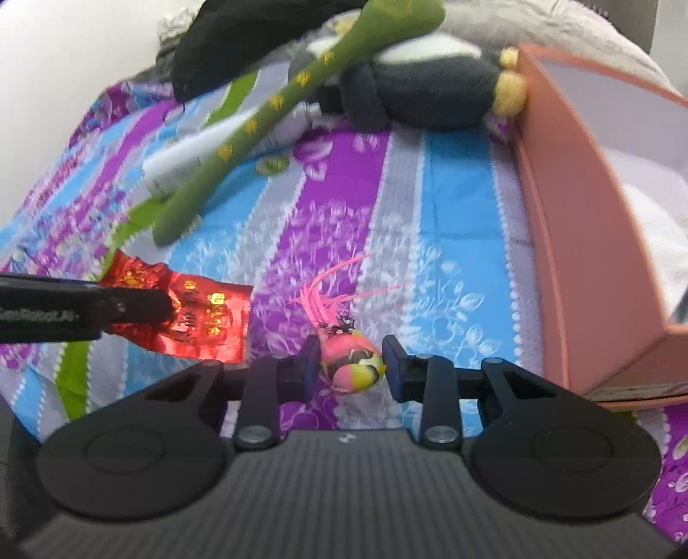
[request] Identify whichever of the open salmon cardboard box at pixel (x=571, y=241) and the point at (x=468, y=212) lies farther from the camera.
[reply] the point at (x=468, y=212)
[request] How far away from the viewer does the point at (x=379, y=268) sit? Answer in meters.
[reply] 0.243 m
[request] is the camera less than 0.16 m away from the point at (x=515, y=158)
(yes/no)
[reply] no
[request] Is the point at (x=452, y=385) set back farther from the camera than the point at (x=420, y=96)? (yes/no)
[reply] no
[request] Checking: how far is the point at (x=603, y=243) from my camera right now? Answer in meters.
[reply] 0.122 m
[request] depth of the point at (x=173, y=38)
Answer in meters.
[reply] 1.267 m
